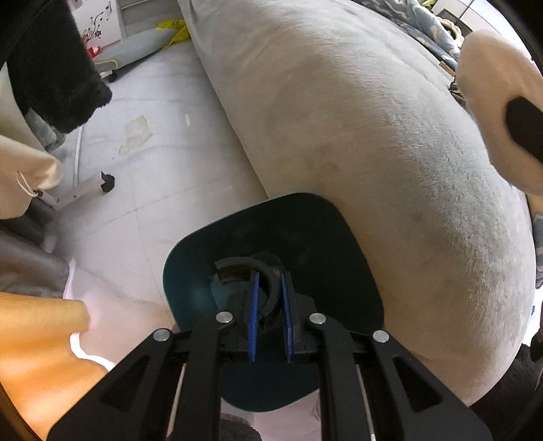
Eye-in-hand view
pixel <191, 283> z-depth	195 mm
pixel <118, 153> vs pixel <181, 345> closest	Pixel <181, 345>
pixel <122, 239> camera range	441 mm
lens-to-pixel <245, 328> distance	76 mm
depth reading for pixel <149, 121>	554 mm
